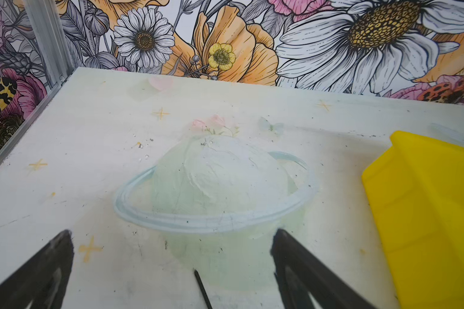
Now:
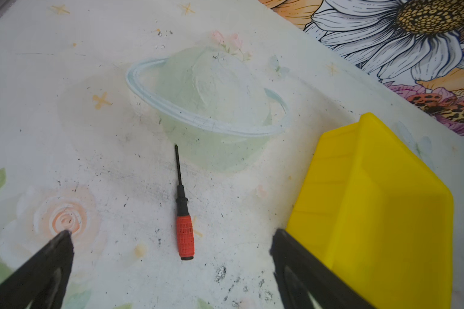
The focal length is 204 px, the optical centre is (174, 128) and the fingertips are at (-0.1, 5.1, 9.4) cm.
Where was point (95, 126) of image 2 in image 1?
[85, 289]
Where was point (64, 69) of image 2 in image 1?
[42, 227]
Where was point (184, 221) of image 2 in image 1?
out of view
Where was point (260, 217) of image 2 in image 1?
out of view
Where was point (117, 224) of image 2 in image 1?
out of view
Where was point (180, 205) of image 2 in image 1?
out of view
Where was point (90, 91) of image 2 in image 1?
[75, 242]
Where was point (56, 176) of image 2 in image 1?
out of view
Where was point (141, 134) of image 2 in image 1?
[146, 274]
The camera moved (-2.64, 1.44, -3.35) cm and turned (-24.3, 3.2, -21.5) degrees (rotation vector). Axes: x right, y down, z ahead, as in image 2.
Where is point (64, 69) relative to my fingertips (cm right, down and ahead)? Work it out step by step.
Match in image 1: (42, 227)
Lens distortion: small
Without the rotation = (42, 227) rotated by (24.3, -3.2, 21.5) degrees = (22, 83)
Disparity in x = 22 - 64 = -42 px
Pixels from centre = 22 - 174 = -152 px
Depth = (focal length * move right - pixels from centre * move ahead) / disparity = (204 * (-2.64) - (-152) * (-3.35)) / (-42) = (-538.56 - 509.2) / (-42) = -1047.76 / (-42) = 24.9 cm
Right of the camera ≈ -13.5 cm
Down from the camera ≈ -6.7 cm
From the fingertips = (right, down, depth) - fingertips = (-13.5, -6.7, 24.9) - (-0.1, 5.1, 9.4) = (-13.4, -11.8, 15.5) cm
Between the fingers? no
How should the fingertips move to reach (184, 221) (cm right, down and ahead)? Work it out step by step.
Match in image 1: out of view, so can't triangulate
Estimated depth ≈ 23.2 cm
Right of the camera ≈ 1.1 cm
Down from the camera ≈ 9.9 cm
From the fingertips = (right, down, depth) - fingertips = (1.1, 9.9, 23.2) - (-0.1, 5.1, 9.4) = (1.2, 4.8, 13.8) cm
Between the fingers? no
